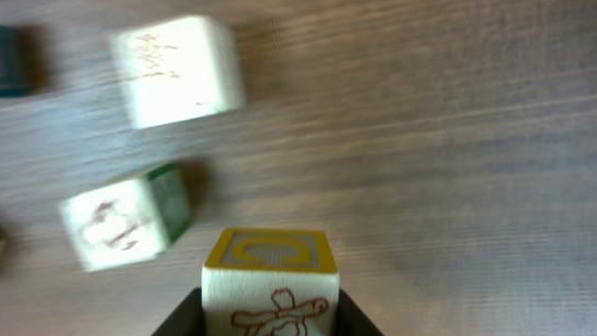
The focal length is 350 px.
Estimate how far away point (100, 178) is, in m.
0.154
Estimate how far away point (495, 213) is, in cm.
13.4
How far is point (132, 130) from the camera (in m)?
0.147
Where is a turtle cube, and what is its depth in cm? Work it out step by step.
Pixel: (270, 278)
Edge pixels: (202, 300), (337, 300)
Span in the image = 337 - 202 = 135 px
Physical span ≈ 3.0 cm
Distance = focal length × physical span / span in the image = 350 × 3.0 / 135 = 7.8 cm
